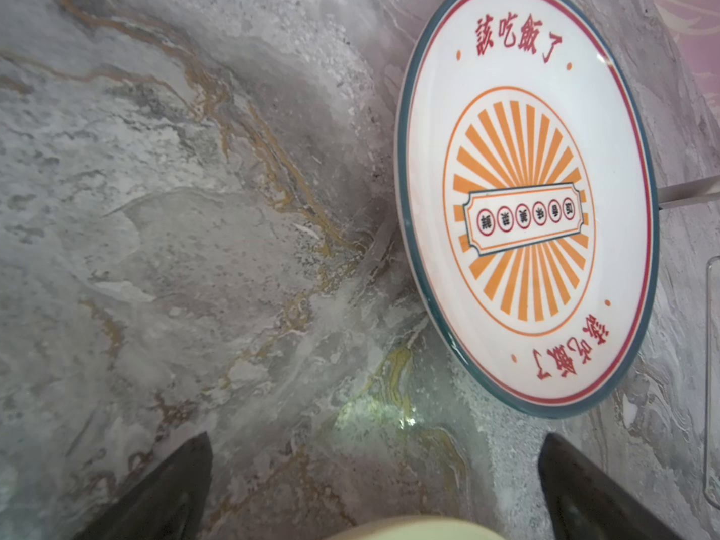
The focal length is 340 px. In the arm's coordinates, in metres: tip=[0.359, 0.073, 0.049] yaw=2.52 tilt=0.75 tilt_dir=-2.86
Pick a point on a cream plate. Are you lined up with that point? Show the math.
Cream plate: at (525, 178)
Going straight down, the gripper lands at: (327, 414)
Error right in the picture ≈ 0.110 m
Error up in the picture ≈ 0.099 m
Picture right, in the arm's axes = (cos(yaw), sin(yaw)) = (cos(2.52), sin(2.52)) = (-0.813, 0.582)
Picture up, in the arm's axes = (-sin(yaw), cos(yaw)) = (-0.582, -0.813)
Move = error right * picture right + error up * picture up = 0.110 * (-0.813, 0.582) + 0.099 * (-0.582, -0.813) = (-0.147, -0.016) m
Goal = tip + move = (0.359, 0.073) + (-0.147, -0.016) = (0.212, 0.057) m
Distance to move = sqrt((-0.147)^2 + (-0.016)^2) = 0.148 m
Lined up (within 0.02 m)? 0.148 >= 0.02, so no
